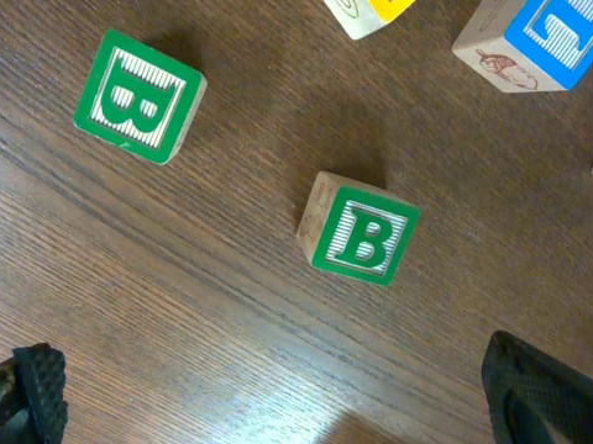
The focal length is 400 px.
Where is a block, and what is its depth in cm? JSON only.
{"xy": [143, 91], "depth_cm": 11.7}
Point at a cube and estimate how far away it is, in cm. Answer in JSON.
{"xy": [530, 42], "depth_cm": 12.1}
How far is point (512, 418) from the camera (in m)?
0.08
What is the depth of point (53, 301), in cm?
16.5
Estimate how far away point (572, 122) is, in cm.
16.1
